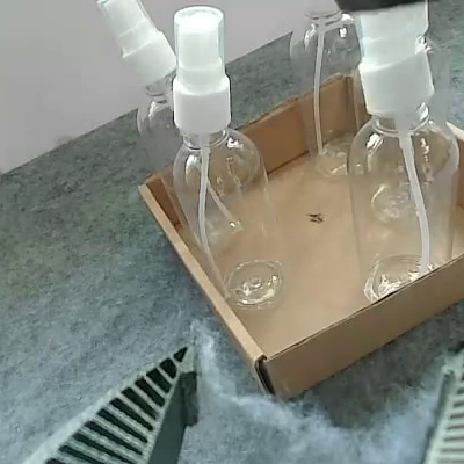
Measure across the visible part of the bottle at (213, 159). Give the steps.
Physical size ≈ 3.7 cm
Opposite edges: (174, 171), (256, 148)
Apparent size = sqrt((256 - 174)^2 + (171 - 148)^2) = 85 px
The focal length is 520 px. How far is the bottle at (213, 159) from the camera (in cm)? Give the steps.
Depth = focal length * physical size / apparent size = 520 * 3.7 / 85 = 22.6 cm
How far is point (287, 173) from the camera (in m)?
0.340
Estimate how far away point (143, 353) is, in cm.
28.2
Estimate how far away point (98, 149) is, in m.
0.431
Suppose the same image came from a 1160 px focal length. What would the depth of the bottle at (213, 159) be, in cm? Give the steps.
Depth = focal length * physical size / apparent size = 1160 * 3.7 / 85 = 50.5 cm
